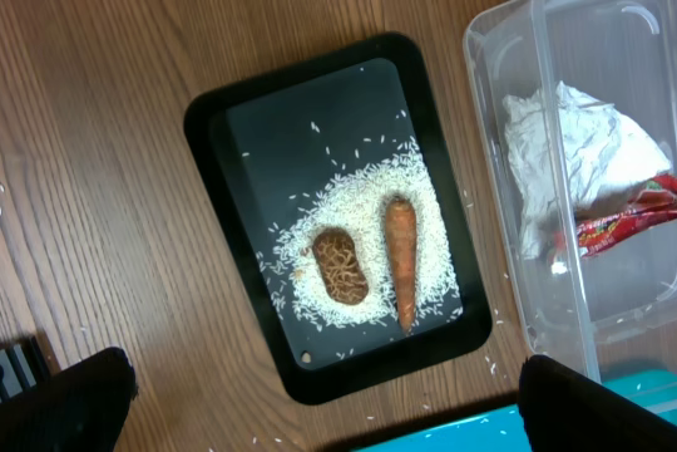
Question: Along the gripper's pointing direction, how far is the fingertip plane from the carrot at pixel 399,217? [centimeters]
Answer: 23.4 cm

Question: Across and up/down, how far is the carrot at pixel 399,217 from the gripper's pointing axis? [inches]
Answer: 2.3 in to the right; 2.7 in down

